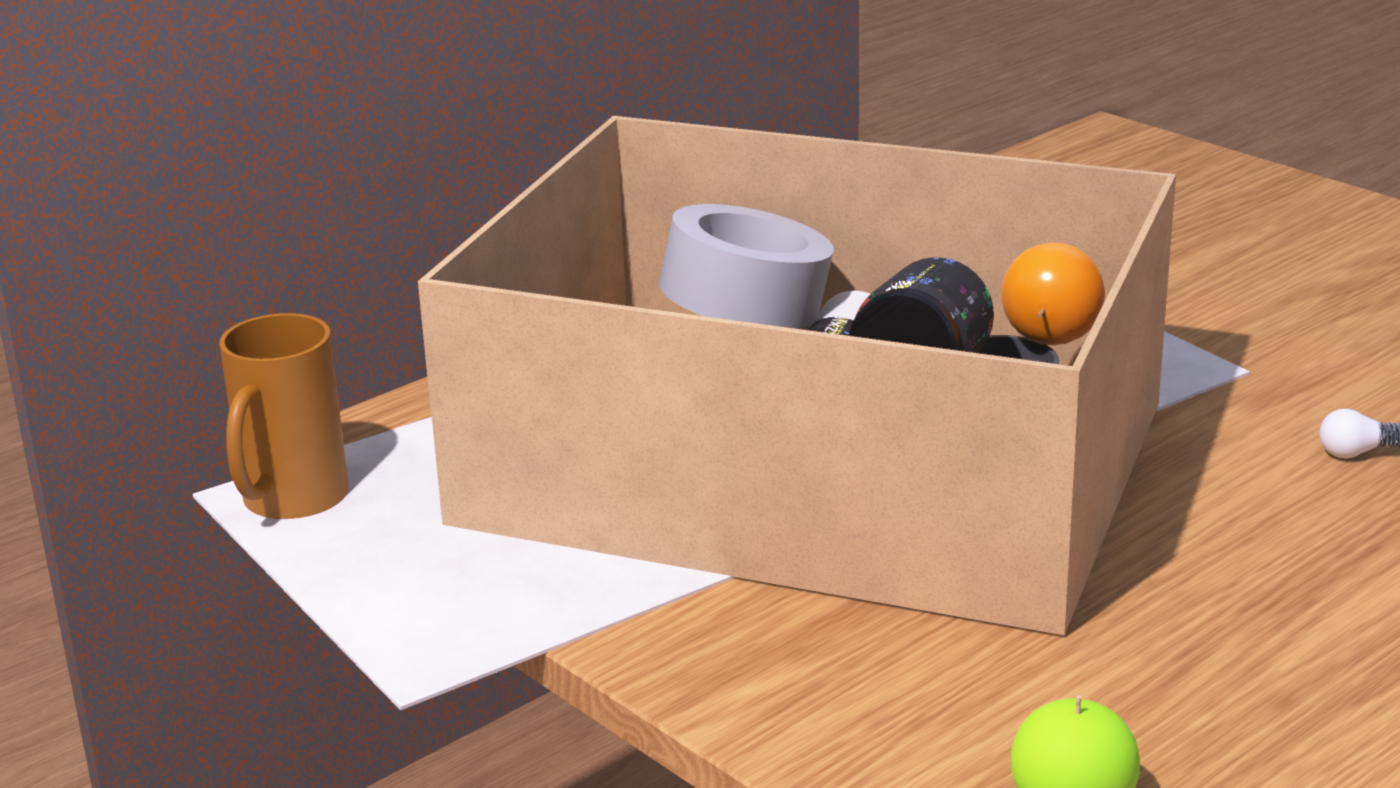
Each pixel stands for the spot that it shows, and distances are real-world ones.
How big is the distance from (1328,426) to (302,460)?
0.664m

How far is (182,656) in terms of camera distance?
190.3 centimetres

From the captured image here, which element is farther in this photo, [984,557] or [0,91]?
[0,91]

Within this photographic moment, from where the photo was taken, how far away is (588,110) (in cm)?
201.6

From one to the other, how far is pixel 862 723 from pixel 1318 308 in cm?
63.4

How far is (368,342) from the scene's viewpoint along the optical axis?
1929 mm

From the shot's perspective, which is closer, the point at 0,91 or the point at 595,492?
the point at 595,492

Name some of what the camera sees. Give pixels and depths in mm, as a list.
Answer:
- bulb (1356, 433): 1390 mm

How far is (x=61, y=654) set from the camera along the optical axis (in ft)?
7.654

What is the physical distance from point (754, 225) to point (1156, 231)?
11.16 inches

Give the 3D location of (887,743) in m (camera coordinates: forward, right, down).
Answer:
(1.150, 0.101, 0.188)

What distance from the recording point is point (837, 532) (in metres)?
1.257

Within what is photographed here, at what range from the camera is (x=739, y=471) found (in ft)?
4.142

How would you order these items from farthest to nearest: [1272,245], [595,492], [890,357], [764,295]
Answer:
[1272,245] > [764,295] > [595,492] > [890,357]

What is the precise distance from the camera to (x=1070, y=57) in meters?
4.010

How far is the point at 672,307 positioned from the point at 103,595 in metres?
0.594

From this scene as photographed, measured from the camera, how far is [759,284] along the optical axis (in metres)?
1.403

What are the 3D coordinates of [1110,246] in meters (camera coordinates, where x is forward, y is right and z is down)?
(1.435, 0.275, -0.099)
